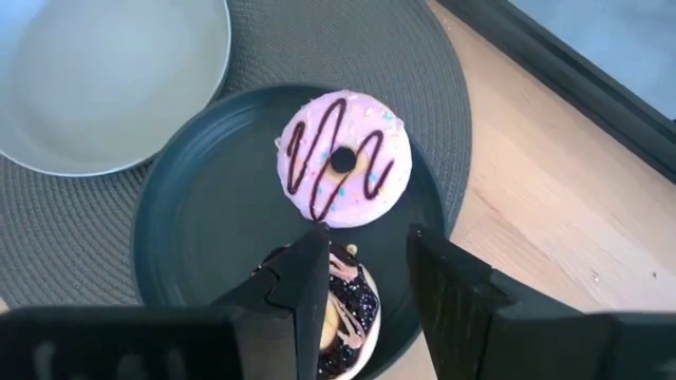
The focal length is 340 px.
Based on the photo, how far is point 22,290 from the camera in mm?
234

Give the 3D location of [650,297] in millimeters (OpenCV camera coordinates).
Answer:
(203, 69, 220)

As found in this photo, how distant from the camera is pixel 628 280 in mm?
222

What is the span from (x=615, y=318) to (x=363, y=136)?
169 mm

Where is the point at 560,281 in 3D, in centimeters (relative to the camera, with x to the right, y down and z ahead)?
(14.7, 5.9, 22.3)

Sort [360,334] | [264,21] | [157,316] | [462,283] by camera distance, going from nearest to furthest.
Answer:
[157,316], [462,283], [360,334], [264,21]

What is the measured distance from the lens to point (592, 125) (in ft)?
0.795

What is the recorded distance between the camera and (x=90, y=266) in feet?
0.772

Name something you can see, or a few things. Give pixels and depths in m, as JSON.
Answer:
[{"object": "dark plate", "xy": [201, 228], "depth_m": 0.231}, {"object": "chocolate-sprinkled donut", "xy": [349, 306], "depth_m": 0.190}]

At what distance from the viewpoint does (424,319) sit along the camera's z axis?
9.3 cm

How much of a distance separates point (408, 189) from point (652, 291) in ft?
0.564

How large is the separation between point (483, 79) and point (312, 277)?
23.3cm

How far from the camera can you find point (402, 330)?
203 millimetres

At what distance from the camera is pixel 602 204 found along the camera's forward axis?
9.12 inches

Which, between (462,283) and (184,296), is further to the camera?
(184,296)

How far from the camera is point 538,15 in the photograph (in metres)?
0.250

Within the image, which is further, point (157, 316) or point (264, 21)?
point (264, 21)

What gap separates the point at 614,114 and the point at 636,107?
0.041 feet
